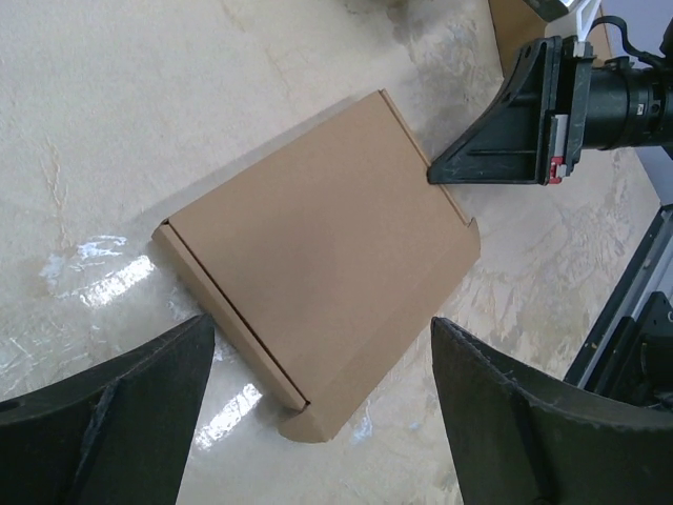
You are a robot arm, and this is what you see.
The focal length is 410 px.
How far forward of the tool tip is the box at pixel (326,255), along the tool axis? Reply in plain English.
To be level with the box at pixel (326,255), the gripper must still advance 3.7 in.
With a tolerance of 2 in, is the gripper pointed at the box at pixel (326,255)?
No.
